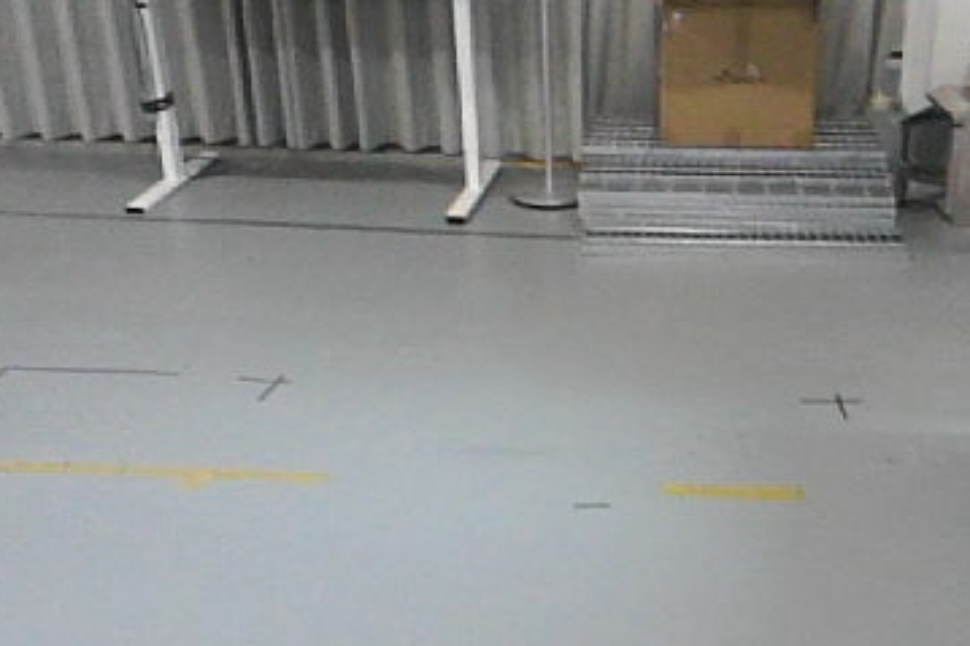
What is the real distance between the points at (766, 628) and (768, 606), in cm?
7.3
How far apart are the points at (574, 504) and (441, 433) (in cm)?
62.8
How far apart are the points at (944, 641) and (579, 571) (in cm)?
64.8
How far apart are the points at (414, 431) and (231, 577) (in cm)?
67.2
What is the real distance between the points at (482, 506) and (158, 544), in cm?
61.4
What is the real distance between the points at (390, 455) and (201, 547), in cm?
47.6
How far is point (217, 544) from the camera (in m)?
2.508
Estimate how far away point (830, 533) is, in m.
2.500
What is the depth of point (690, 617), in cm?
228.8
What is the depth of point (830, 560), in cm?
244.1
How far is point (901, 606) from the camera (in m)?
2.282
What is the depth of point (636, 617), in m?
2.275
